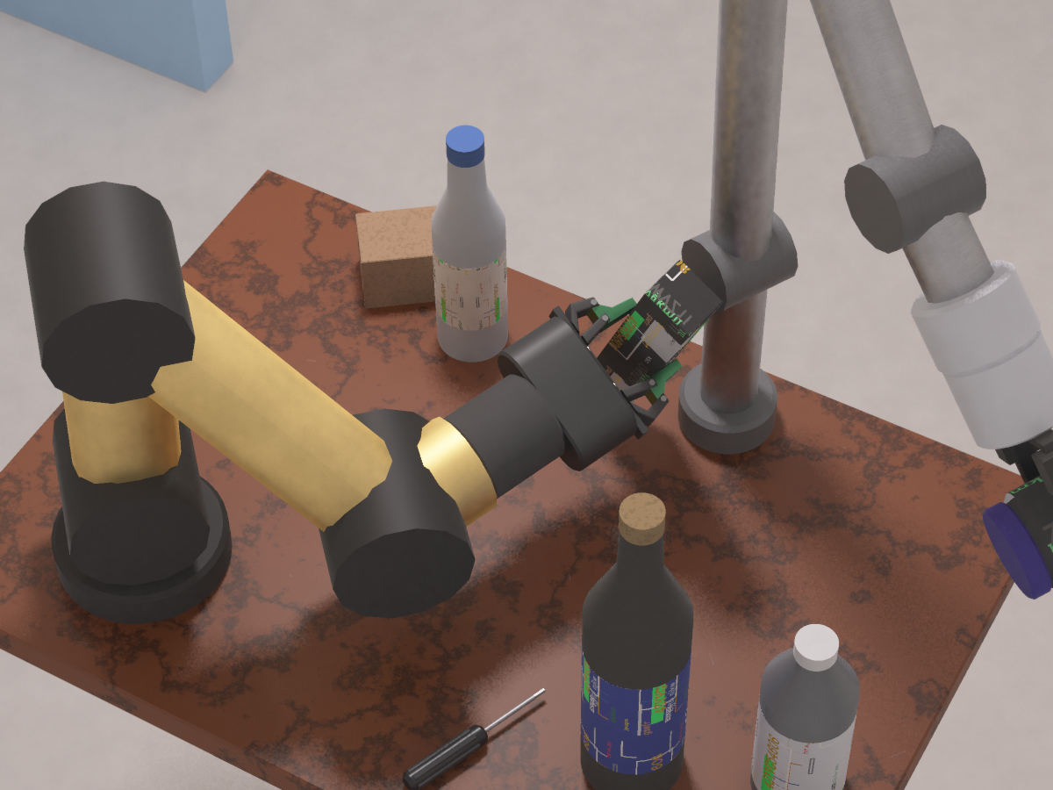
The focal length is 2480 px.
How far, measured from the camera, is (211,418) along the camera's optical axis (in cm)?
173.5

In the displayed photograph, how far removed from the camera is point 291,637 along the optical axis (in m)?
1.903

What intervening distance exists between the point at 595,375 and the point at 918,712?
13.75 inches

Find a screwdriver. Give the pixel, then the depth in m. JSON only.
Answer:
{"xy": [454, 750], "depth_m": 1.817}

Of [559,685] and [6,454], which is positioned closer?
[559,685]

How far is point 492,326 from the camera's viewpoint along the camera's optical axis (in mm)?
2055

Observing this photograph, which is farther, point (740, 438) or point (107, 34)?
point (107, 34)

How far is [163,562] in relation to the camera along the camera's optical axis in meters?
1.875

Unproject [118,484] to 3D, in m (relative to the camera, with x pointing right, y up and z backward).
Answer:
(-0.300, -0.065, -1.820)

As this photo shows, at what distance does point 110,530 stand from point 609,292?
162.9cm

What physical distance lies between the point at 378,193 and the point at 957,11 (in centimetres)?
94.1

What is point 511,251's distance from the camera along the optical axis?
11.280 feet

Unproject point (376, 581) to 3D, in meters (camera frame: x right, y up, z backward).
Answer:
(-0.108, -0.135, -1.790)

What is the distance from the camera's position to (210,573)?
191.0cm

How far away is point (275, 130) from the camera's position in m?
3.598

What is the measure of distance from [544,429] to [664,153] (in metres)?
1.778

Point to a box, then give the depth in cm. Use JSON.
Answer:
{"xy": [659, 326], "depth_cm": 182.9}

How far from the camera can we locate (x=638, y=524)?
5.228 feet

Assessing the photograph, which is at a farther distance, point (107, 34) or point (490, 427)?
point (107, 34)
